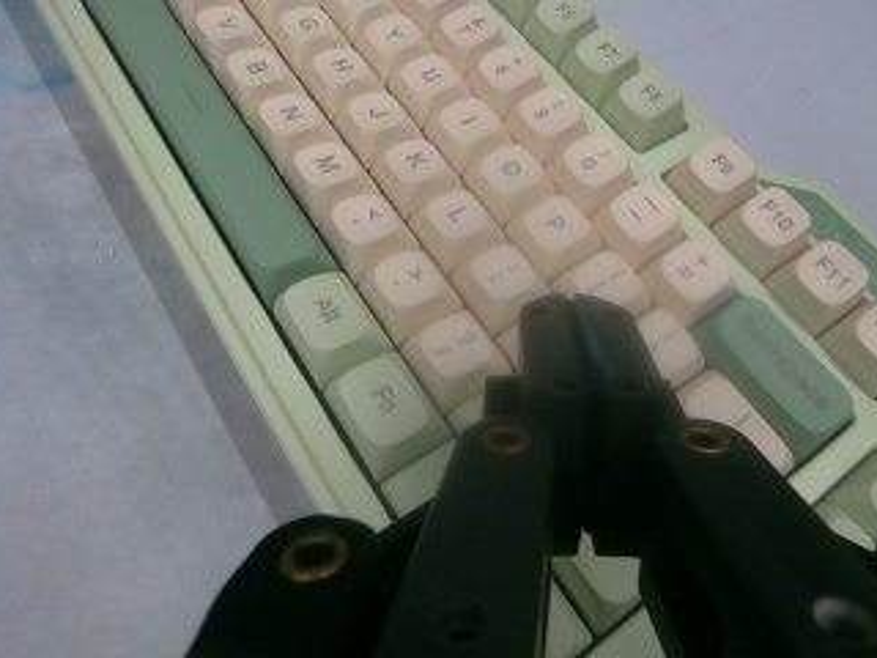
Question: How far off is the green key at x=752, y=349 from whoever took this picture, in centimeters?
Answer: ~13.1 centimeters

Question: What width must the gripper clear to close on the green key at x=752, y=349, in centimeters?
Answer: ~1.7 centimeters

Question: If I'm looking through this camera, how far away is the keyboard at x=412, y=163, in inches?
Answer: ~5.8 inches

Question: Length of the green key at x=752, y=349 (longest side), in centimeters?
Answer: ~3.4 centimeters

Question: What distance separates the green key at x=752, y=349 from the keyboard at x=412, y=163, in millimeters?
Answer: ~91 millimeters

